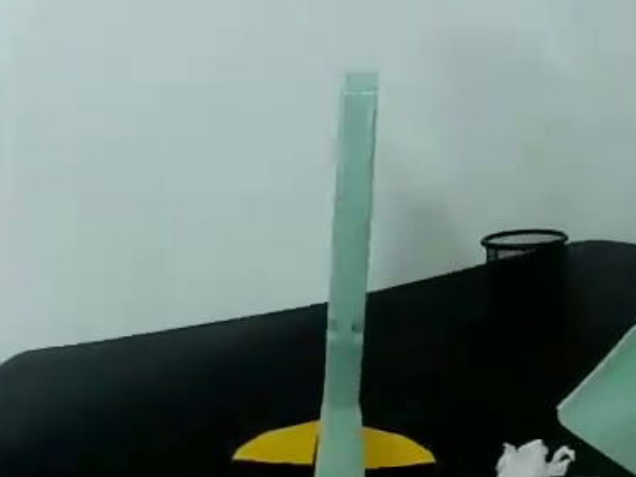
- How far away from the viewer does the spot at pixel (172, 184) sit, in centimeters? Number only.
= 50.2
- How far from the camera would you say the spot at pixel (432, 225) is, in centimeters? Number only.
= 57.5
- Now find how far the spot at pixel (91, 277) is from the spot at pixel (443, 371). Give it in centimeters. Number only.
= 51.9
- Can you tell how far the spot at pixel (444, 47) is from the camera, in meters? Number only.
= 0.542
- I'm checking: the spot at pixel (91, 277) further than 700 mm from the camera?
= nope
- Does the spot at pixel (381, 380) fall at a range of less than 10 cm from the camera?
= nope
